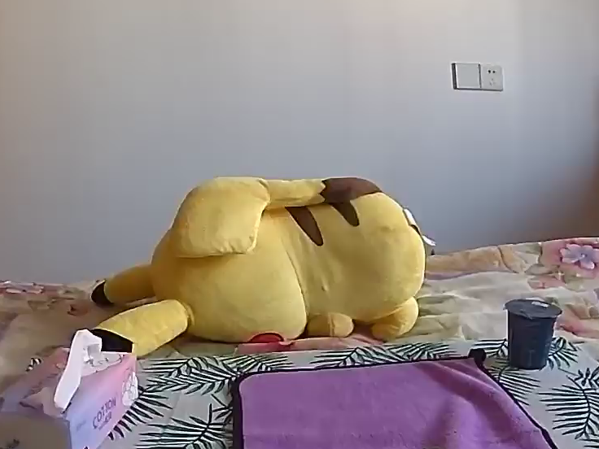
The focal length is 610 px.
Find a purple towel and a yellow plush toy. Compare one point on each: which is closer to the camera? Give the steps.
Purple towel: pixel (328, 445), depth ≈ 48.7 cm
Yellow plush toy: pixel (287, 258), depth ≈ 78.4 cm
Depths: 48.7 < 78.4
Answer: purple towel
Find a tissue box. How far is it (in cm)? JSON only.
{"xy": [43, 441], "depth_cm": 46.4}
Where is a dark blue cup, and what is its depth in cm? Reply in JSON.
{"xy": [531, 316], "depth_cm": 58.8}
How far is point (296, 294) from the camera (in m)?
0.784
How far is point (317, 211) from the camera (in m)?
0.804
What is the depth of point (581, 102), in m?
1.605
